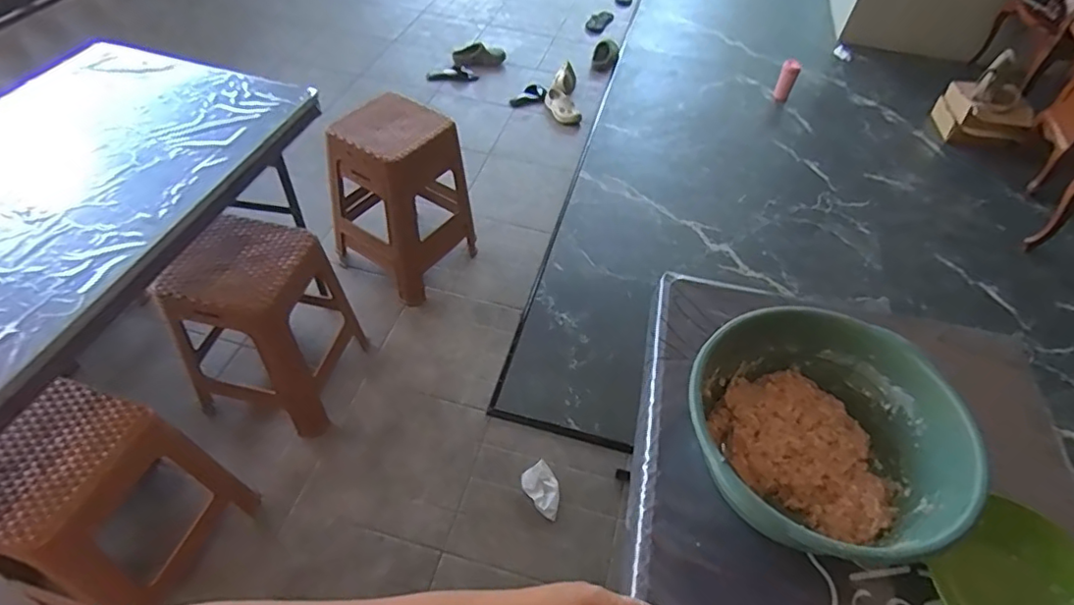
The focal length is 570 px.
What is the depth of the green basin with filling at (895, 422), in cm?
75.6
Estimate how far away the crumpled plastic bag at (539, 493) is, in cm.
149.5
